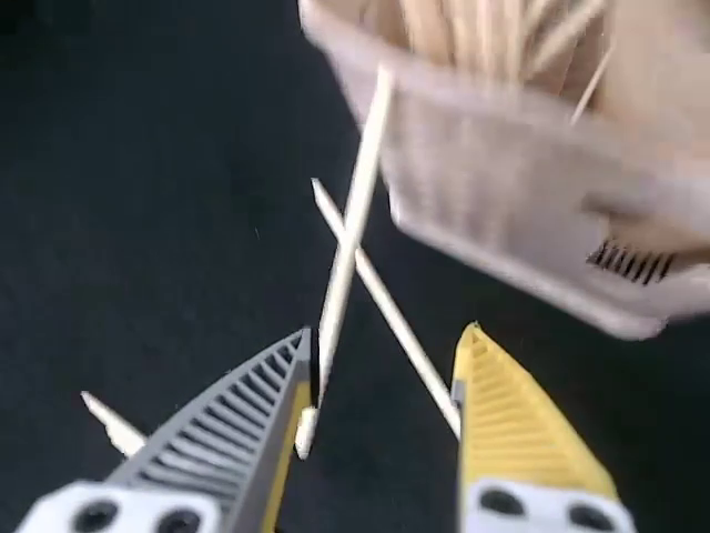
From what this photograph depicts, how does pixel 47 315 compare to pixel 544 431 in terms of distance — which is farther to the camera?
pixel 47 315

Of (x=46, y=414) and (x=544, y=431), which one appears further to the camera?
(x=46, y=414)

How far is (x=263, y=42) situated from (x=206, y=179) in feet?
0.32

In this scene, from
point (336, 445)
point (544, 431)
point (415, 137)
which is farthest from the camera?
point (336, 445)

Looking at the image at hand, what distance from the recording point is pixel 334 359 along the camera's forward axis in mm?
264

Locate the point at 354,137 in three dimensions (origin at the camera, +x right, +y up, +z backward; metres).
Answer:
(0.007, 0.072, -0.296)

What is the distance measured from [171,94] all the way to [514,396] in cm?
30.7

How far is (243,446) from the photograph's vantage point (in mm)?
91

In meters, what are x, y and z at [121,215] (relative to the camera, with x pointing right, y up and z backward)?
(-0.139, 0.028, -0.318)

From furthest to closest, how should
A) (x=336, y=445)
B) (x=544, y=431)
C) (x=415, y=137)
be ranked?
1. (x=336, y=445)
2. (x=415, y=137)
3. (x=544, y=431)

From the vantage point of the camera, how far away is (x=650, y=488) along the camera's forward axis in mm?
218

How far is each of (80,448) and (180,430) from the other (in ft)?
0.78

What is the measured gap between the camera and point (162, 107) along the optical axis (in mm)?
333

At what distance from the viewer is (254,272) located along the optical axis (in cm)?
28.7

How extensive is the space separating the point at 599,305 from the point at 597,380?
34 millimetres

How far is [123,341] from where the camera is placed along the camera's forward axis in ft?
0.97

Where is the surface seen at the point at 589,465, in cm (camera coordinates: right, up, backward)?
(4.0, -3.3, -8.2)

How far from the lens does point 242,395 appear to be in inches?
4.14

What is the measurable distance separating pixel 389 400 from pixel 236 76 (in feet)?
0.73

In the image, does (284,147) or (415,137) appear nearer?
(415,137)

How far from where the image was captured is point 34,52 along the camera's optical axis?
1.222 ft

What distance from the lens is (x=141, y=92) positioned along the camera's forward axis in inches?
13.40
